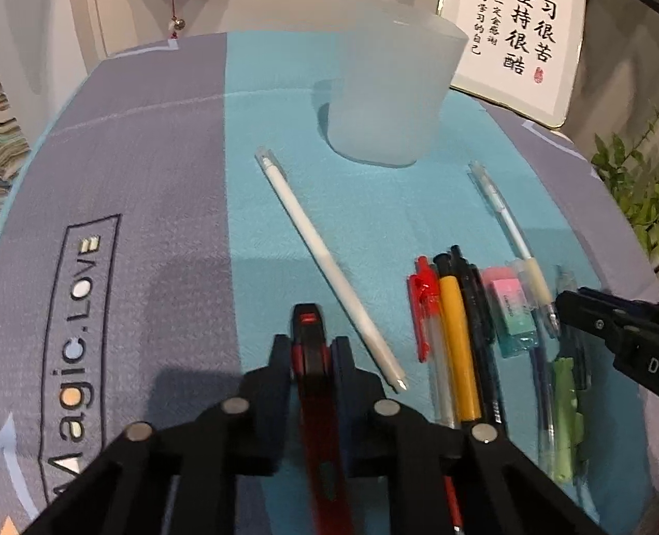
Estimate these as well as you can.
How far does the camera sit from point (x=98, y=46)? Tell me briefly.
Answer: The z-distance from the camera to point (x=98, y=46) is 0.376 m.
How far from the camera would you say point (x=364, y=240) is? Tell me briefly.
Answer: The camera is separated from point (x=364, y=240) by 0.161 m.
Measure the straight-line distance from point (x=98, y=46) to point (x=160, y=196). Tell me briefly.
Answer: Point (x=160, y=196) lies at a distance from point (x=98, y=46) of about 0.565 m.
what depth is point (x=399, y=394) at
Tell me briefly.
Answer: The depth of point (x=399, y=394) is 0.122 m.
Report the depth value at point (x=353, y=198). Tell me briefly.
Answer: Point (x=353, y=198) lies at roughly 0.175 m from the camera.
